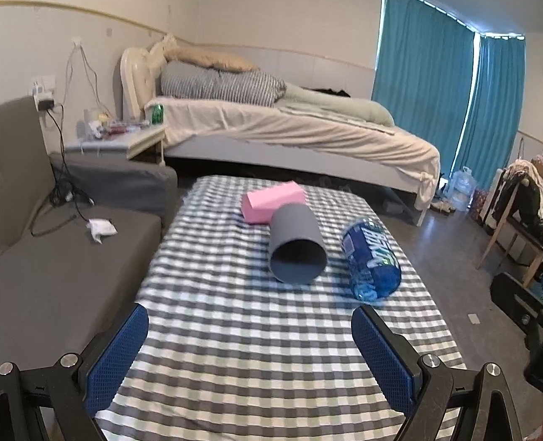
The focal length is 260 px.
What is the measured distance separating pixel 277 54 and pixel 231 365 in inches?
117.42

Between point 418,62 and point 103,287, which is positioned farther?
point 418,62

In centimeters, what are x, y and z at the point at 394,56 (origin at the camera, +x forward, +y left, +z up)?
(241.4, -154.3, 200.5)

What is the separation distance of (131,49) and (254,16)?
1.761 metres

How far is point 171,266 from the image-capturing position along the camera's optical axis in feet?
1.002

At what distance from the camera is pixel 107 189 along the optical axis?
0.766 m

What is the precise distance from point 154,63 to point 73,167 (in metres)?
1.175

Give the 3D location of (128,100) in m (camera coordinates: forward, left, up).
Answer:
(1.278, 0.855, 0.755)

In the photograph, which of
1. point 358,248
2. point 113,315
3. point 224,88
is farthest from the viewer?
point 224,88

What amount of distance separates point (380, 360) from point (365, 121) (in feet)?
6.936

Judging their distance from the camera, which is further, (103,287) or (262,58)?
(262,58)

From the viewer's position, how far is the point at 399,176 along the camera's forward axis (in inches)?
60.09

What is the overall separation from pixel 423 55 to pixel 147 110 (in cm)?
323.6

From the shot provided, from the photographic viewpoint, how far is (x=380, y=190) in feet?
6.486

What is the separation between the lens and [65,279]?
46.8 centimetres

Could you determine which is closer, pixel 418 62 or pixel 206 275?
pixel 206 275

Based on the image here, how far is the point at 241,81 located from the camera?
1.497m

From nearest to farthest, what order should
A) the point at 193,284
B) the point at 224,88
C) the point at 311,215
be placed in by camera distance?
the point at 193,284
the point at 311,215
the point at 224,88

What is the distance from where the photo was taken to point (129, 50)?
3.703ft

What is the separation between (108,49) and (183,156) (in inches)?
33.44

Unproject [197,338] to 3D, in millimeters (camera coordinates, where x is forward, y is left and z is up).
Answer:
(224, 70, -114)

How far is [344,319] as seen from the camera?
275 millimetres

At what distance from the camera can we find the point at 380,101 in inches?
106.77
